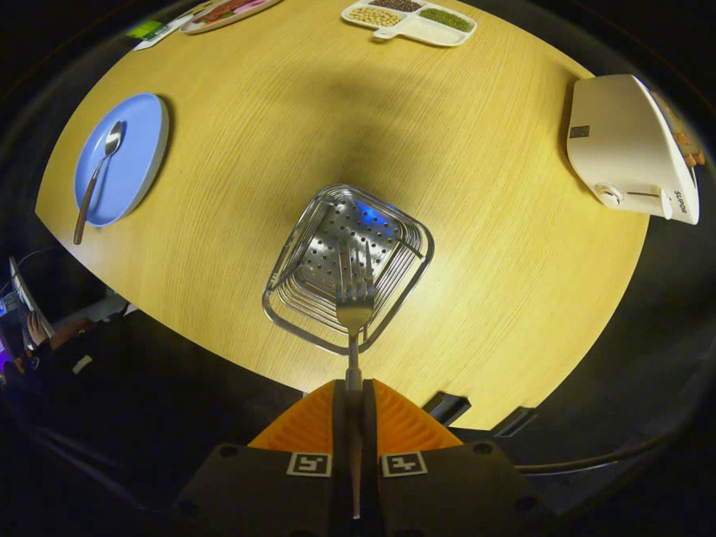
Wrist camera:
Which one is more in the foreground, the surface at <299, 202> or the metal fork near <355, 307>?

The metal fork near <355, 307> is nearer the lens.

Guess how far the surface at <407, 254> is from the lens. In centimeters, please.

Approximately 23.0 cm.

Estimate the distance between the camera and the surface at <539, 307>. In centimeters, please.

Looks like 24.7 cm.

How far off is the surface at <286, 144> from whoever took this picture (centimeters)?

It's roughly 21.6 cm from the lens.

